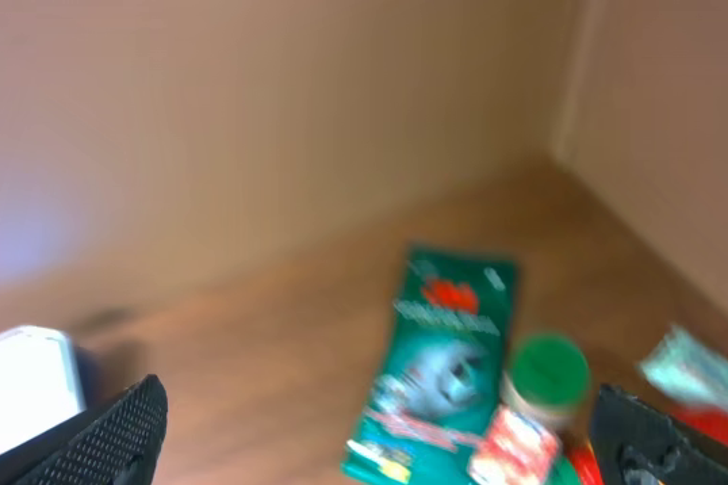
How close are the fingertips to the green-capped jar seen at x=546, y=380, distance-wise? 358 millimetres
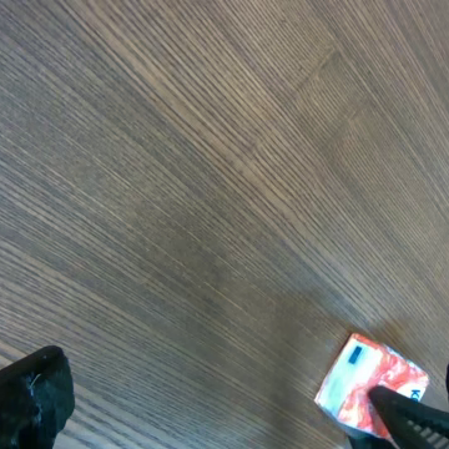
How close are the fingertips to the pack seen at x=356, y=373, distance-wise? 199 millimetres
